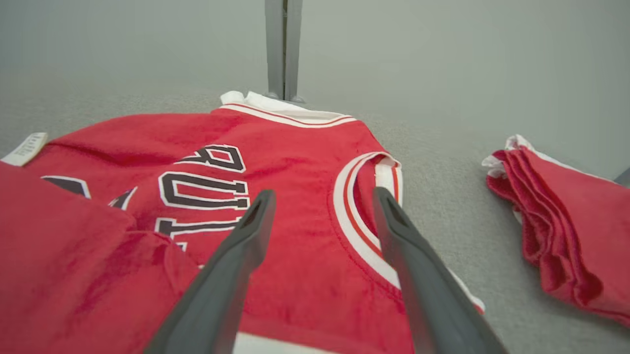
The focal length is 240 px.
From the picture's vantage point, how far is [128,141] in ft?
0.633

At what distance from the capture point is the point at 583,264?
13.7cm

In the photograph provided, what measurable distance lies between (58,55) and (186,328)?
99.7cm

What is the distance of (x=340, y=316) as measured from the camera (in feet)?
0.429

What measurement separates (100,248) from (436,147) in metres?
0.309

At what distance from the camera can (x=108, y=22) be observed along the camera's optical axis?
1.892 ft

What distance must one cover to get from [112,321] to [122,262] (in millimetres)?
29

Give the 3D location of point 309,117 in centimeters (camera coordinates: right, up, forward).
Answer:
(-0.5, 7.0, 29.3)

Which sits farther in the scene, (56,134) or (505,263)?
(56,134)

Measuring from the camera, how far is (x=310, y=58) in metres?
0.569

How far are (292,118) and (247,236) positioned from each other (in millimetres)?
210

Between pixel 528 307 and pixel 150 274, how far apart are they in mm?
233

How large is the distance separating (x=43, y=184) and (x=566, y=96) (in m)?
0.858

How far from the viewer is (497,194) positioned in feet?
0.746

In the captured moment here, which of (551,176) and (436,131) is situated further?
(436,131)

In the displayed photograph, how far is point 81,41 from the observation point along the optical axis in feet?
2.031

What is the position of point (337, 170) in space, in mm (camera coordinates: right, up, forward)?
(22, 5, 217)

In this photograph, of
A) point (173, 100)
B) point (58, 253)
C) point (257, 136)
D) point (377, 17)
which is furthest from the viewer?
point (377, 17)

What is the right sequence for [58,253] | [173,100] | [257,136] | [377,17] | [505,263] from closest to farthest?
[58,253] < [505,263] < [257,136] < [173,100] < [377,17]

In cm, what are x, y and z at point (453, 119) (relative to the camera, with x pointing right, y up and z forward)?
(34.7, 14.1, 60.1)

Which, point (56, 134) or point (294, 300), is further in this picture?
point (56, 134)

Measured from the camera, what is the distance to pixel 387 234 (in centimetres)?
8.7

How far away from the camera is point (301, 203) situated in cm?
18.8
